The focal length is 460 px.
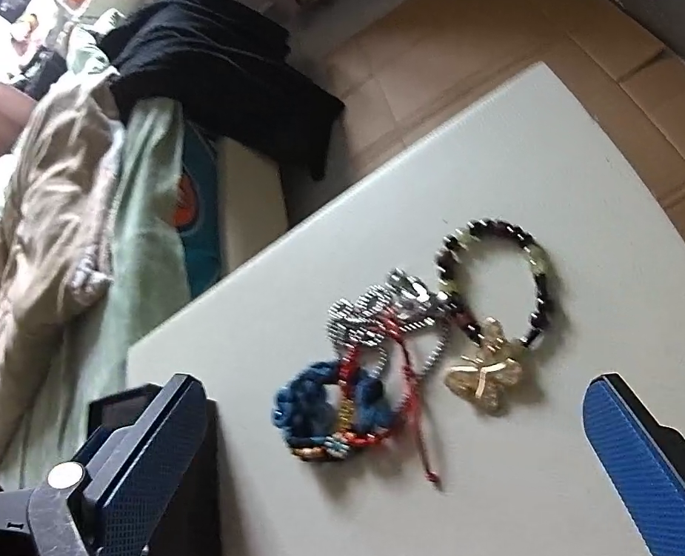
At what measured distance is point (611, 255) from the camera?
17.6 cm

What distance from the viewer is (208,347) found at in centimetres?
34.0

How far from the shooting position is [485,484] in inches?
7.14

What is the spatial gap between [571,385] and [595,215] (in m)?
0.079

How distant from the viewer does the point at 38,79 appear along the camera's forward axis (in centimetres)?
144.8

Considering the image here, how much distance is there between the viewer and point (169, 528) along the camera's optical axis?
24.0 centimetres

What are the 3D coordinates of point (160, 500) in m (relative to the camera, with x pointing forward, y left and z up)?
(0.087, 0.041, -0.049)

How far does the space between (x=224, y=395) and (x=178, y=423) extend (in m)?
0.219

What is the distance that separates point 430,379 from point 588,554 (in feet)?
0.374

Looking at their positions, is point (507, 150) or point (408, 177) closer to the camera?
point (507, 150)

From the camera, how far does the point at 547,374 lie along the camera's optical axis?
18.1 centimetres

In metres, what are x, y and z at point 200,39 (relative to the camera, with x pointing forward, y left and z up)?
(0.841, 0.314, 0.496)

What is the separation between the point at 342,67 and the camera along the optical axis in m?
1.171

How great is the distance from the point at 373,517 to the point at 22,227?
0.757 metres

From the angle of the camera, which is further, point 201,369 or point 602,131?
point 201,369

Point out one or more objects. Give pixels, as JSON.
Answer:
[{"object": "blue knotted bracelet", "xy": [311, 408]}, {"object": "dark bead bracelet", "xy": [496, 275]}]

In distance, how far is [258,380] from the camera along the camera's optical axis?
0.294 meters

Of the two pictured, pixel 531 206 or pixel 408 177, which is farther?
pixel 408 177
